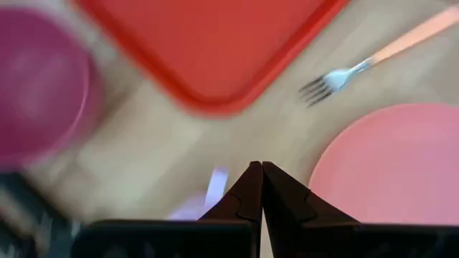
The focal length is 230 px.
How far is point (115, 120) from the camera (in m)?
0.285
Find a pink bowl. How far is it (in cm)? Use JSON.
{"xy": [51, 94], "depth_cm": 27.9}
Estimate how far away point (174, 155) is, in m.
0.284
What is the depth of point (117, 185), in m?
0.284
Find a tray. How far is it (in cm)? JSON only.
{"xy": [216, 46], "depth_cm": 28.3}
